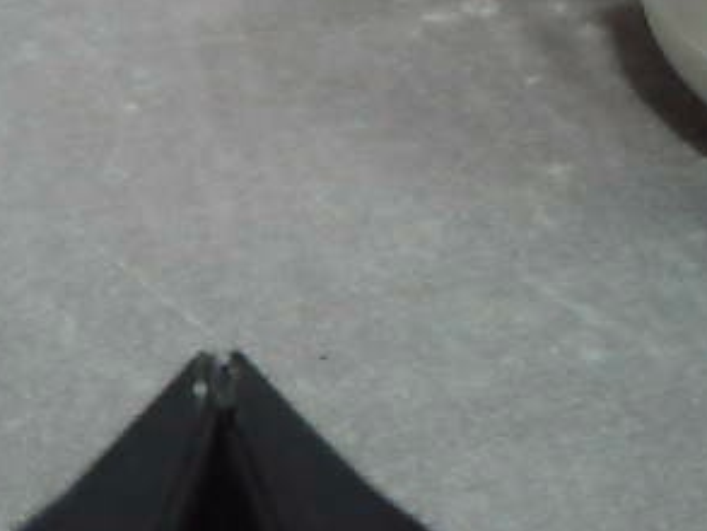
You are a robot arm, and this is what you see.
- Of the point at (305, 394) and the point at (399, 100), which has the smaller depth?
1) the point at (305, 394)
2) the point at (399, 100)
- 1
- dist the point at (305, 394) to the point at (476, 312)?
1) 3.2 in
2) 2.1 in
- 2
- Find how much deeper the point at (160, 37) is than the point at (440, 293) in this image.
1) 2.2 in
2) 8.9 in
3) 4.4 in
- 3
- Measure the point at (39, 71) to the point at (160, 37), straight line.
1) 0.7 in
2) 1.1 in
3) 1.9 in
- 3
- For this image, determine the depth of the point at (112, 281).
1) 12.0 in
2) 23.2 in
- 1
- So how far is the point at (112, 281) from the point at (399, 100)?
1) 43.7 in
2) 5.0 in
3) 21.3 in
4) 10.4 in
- 2
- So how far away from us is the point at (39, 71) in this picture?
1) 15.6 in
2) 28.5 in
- 1
